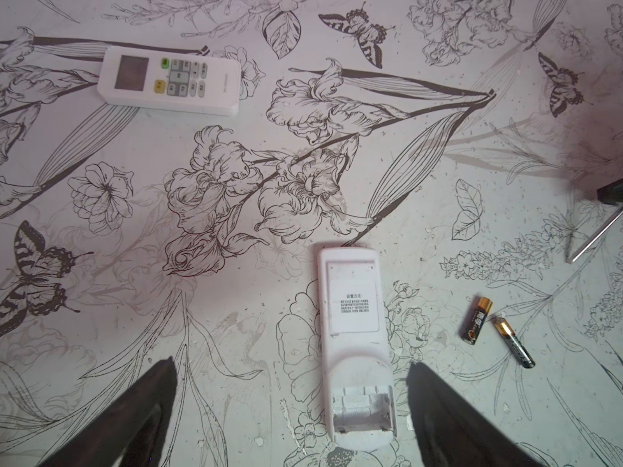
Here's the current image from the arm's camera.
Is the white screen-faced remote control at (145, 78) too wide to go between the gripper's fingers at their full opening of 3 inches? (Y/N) N
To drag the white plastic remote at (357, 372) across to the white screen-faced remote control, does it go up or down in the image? Up
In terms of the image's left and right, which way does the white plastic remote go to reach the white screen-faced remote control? Left
